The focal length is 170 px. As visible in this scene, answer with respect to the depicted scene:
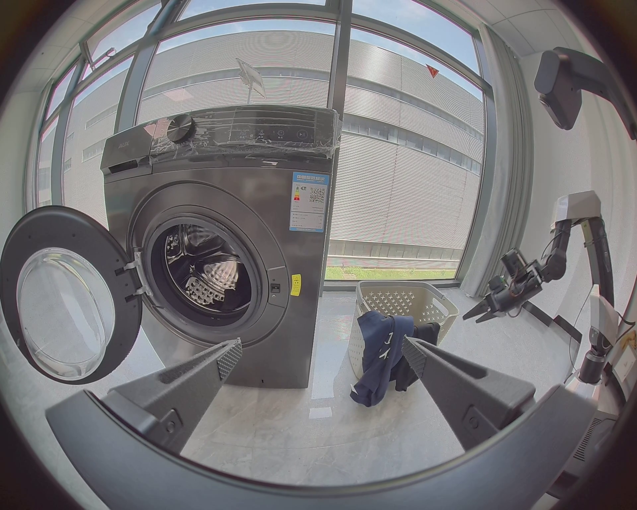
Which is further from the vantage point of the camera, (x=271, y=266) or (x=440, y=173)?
(x=440, y=173)

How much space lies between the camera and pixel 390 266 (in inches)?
52.59

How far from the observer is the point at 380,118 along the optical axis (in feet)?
2.94

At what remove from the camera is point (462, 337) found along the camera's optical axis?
31.65 inches

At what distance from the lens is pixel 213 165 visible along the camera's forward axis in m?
0.27

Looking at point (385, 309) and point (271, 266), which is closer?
point (271, 266)

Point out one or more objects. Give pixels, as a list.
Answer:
- drum [206,269]
- door [63,295]

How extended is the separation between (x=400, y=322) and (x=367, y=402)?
0.32 m

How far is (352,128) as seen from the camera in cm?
91.6

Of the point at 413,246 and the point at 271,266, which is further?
the point at 413,246

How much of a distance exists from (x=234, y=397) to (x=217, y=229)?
602 millimetres

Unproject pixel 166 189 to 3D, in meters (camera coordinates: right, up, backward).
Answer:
(-0.319, 0.137, -0.274)

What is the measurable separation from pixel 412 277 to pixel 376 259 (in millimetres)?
435

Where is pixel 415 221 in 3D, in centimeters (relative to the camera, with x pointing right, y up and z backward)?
(75.6, 25.9, -121.7)

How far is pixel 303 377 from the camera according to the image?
0.51 meters

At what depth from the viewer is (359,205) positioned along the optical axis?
3.665 feet

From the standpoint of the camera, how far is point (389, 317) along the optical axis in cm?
46.0

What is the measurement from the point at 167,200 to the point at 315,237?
331 millimetres
